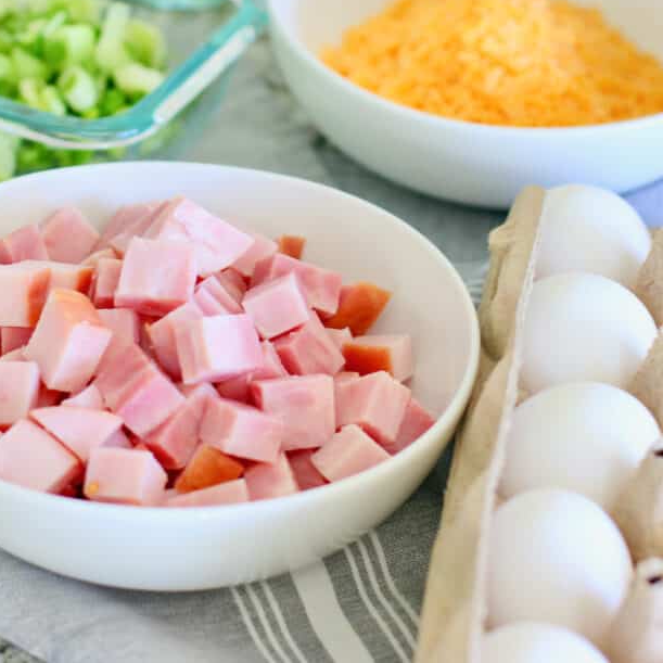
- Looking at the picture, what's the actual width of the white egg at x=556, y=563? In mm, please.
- Approximately 47 mm
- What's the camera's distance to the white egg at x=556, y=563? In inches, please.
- Approximately 24.2 in
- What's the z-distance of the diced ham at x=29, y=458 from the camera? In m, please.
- Approximately 0.645 m
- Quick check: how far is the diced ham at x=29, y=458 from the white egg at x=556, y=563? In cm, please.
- Approximately 16.7 cm
